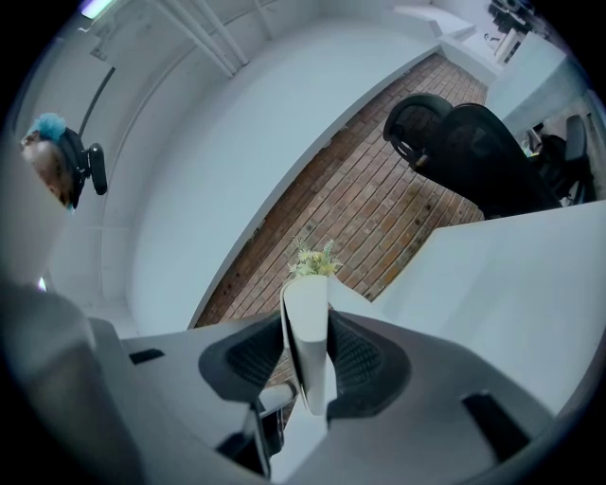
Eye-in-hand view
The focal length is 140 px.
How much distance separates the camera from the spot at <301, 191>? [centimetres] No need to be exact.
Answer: In this image, the depth of the spot at <301, 191> is roughly 78 centimetres.
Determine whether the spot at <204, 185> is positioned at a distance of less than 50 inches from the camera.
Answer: yes
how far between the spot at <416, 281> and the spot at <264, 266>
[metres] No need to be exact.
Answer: The real-world distance between the spot at <416, 281> and the spot at <264, 266> is approximately 0.75 metres.
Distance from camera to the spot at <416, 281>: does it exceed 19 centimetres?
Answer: yes
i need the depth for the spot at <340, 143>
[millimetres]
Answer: The camera is separated from the spot at <340, 143> by 728 millimetres.
